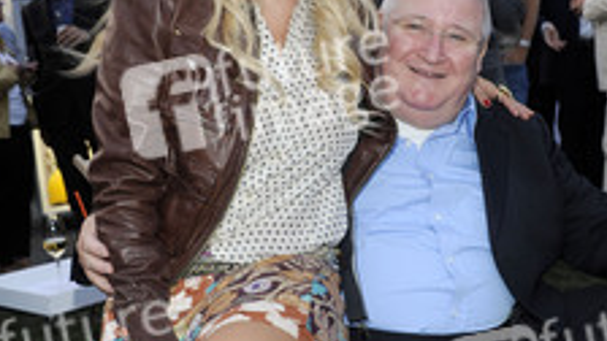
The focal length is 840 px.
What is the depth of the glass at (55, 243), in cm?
240.0
